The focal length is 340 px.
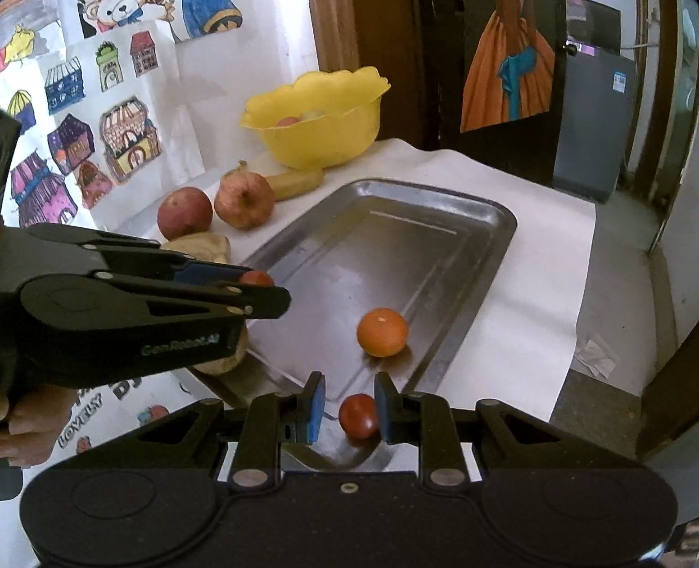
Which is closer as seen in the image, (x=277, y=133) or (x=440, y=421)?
(x=440, y=421)

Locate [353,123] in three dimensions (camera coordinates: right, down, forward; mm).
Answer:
(5, -200, 388)

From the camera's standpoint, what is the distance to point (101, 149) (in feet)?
1.021

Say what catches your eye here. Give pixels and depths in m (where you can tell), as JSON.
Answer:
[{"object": "white cloth", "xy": [547, 282], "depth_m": 0.262}, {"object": "tray", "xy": [435, 205], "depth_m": 0.352}, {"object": "tomato", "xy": [256, 277]}]

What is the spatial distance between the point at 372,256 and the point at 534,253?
0.158m

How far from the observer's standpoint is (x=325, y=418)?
198mm

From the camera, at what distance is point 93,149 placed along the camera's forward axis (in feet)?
0.993

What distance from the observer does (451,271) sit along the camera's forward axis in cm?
27.8

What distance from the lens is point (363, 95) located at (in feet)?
1.510

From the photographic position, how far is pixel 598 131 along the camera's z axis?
3.998 feet

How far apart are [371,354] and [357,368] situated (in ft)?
0.047

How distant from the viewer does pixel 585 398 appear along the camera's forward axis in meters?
0.763

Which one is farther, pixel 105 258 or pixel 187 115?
pixel 187 115

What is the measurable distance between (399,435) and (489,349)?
150mm

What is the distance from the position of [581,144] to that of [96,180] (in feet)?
6.212

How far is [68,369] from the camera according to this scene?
67 millimetres

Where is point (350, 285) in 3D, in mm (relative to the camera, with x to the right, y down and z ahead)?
(1, 1, 284)

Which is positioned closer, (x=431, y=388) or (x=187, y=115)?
(x=431, y=388)
